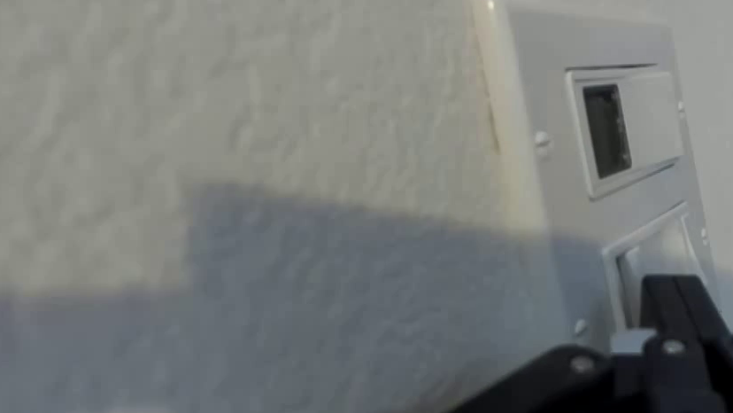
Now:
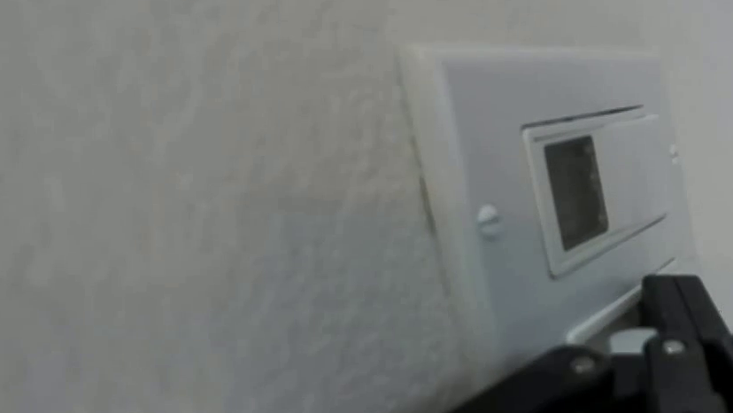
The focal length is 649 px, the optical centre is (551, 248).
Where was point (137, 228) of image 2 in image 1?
[303, 117]
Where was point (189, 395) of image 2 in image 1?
[338, 252]
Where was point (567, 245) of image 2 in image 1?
[600, 174]
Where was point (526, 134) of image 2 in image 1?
[569, 75]
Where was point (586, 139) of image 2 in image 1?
[613, 87]
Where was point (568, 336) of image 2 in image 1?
[603, 251]
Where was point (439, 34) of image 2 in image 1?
out of view
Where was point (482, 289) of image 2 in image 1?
[538, 200]
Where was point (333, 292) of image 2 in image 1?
[430, 189]
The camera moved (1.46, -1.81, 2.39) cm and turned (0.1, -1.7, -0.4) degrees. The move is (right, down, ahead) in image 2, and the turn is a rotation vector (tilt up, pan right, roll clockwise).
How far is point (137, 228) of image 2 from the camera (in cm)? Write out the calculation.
Same point in image 1: (303, 117)
Lens distortion: small
With the camera's turn undone = (303, 117) rotated by (-0.1, 1.7, 0.4) degrees = (326, 118)
Parallax in x = 326 - 137 = 189 px
Pixels from centre = 326 - 551 = -225 px
Depth = (focal length · move right - pixels from centre · move ahead) / parallax = (649 · 1.46 - (-225) · 2.39) / 189 = (947.54 - (-537.75)) / 189 = 1485.29 / 189 = 7.9 cm
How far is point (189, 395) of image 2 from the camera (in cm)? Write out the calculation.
Same point in image 1: (338, 252)
Lens distortion: small
With the camera's turn undone = (338, 252) rotated by (-0.1, 1.7, 0.4) degrees = (359, 252)
Parallax in x = 359 - 189 = 170 px
Pixels from centre = 359 - 551 = -192 px
Depth = (focal length · move right - pixels from centre · move ahead) / parallax = (649 · 1.46 - (-192) · 2.39) / 170 = (947.54 - (-458.88)) / 170 = 1406.42 / 170 = 8.3 cm
